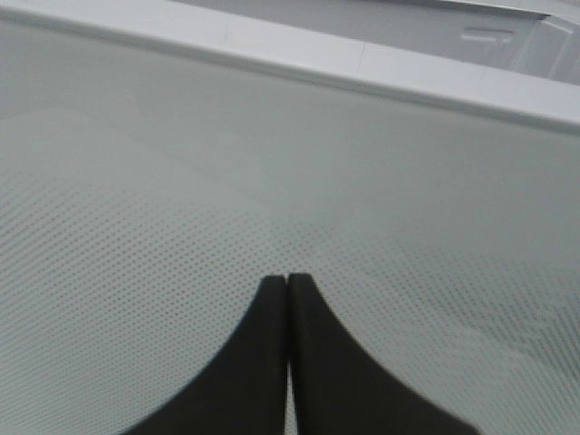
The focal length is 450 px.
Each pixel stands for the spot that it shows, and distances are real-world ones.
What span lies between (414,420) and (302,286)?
5.2 centimetres

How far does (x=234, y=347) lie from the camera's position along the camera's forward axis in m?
0.083

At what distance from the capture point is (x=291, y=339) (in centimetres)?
9.6

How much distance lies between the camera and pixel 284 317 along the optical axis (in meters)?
0.096

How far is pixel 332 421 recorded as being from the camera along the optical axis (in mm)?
60

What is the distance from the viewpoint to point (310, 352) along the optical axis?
0.081 meters

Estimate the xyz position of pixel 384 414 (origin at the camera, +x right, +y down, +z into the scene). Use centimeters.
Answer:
(1.3, 2.9, 6.1)

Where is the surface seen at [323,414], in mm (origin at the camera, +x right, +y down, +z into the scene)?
(5, 30, 62)

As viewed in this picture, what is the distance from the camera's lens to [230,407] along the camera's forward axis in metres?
0.065

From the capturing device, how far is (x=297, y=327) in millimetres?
91

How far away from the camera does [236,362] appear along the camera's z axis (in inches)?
3.08

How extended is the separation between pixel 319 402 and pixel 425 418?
0.015 m

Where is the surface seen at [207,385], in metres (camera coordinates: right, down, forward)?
(-0.013, 0.030, 0.071)

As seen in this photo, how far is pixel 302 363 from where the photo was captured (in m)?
0.078
